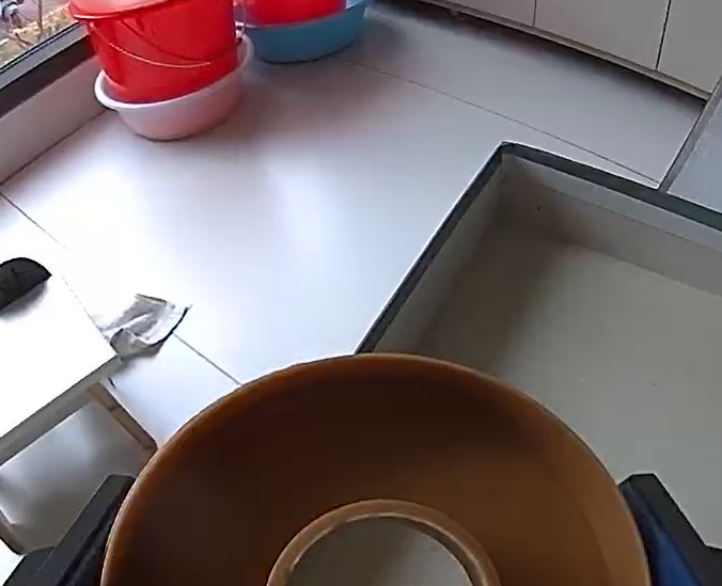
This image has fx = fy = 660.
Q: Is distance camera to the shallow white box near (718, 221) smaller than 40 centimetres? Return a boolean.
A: true
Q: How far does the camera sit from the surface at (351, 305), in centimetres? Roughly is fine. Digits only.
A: 94
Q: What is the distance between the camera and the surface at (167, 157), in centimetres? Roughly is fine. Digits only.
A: 121
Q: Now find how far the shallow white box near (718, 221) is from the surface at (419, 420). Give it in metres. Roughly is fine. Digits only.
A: 0.16
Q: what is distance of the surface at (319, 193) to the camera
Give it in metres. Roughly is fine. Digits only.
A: 1.11
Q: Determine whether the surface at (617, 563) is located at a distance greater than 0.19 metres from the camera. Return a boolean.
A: false
